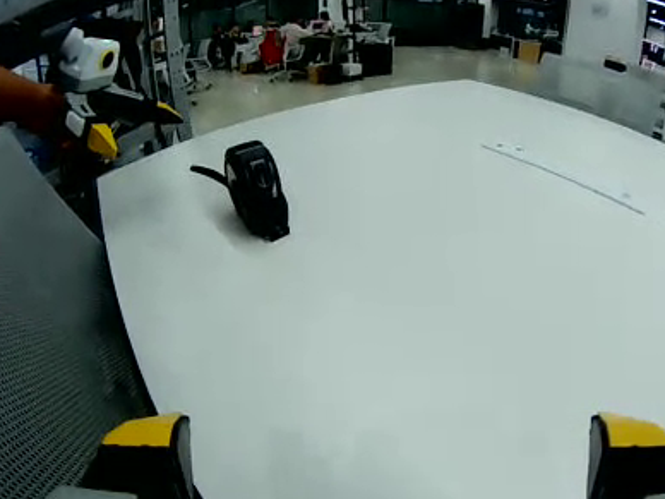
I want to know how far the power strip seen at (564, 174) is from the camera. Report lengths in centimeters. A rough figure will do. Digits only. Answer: 48
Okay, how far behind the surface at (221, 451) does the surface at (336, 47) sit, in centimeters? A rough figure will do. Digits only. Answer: 414
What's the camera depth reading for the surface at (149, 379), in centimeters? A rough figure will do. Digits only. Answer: 24
